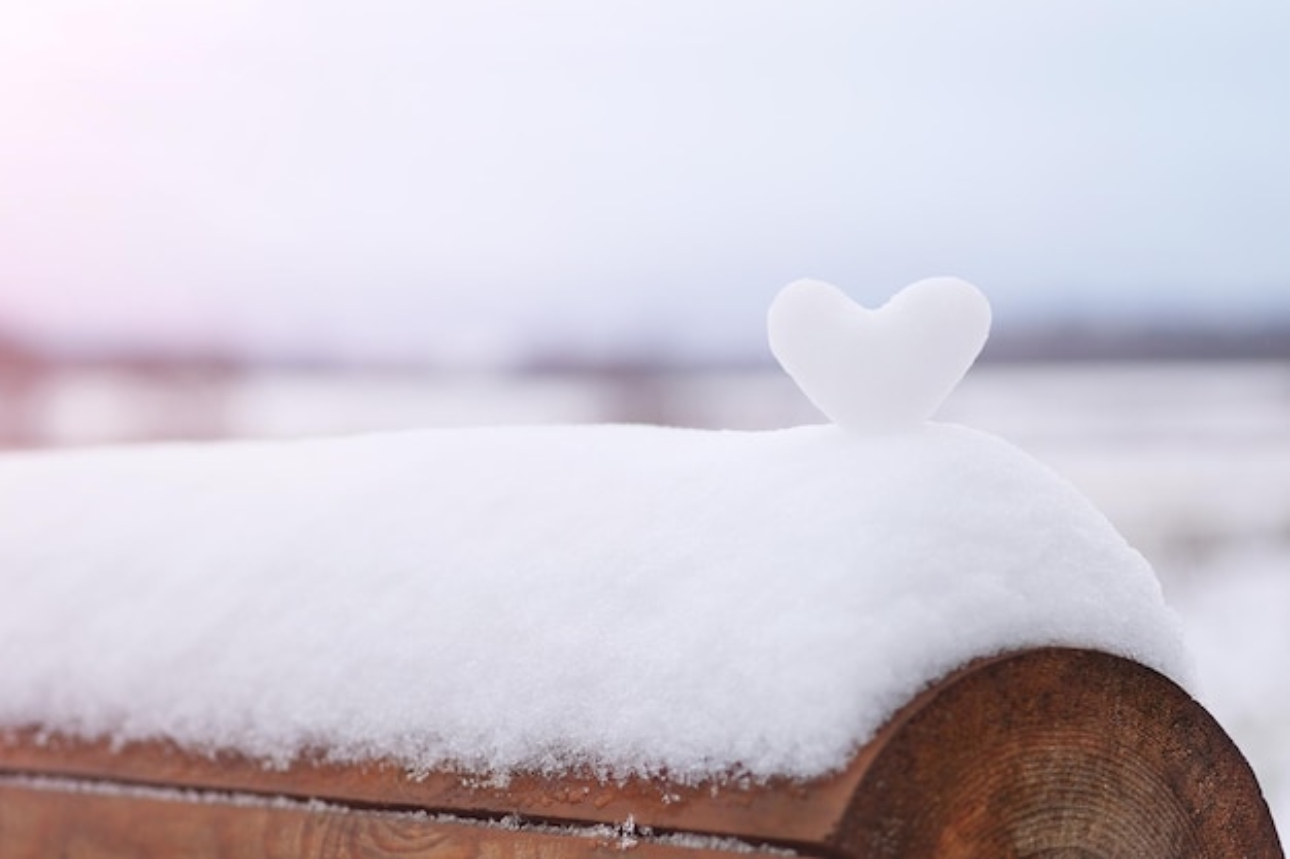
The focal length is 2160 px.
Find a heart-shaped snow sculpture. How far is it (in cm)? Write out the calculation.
Pixel: (878, 349)
Endpoints: (771, 351), (983, 345)
Size in pixels = sqrt((983 - 771)^2 + (351 - 345)^2) = 212 px
True size: about 7.6 cm
Depth = focal length * true size / size in pixels = 2160 * 7.6 / 212 = 77.4 cm
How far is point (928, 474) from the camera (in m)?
0.74
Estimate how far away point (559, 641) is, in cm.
76.6
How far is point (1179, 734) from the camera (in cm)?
72.6
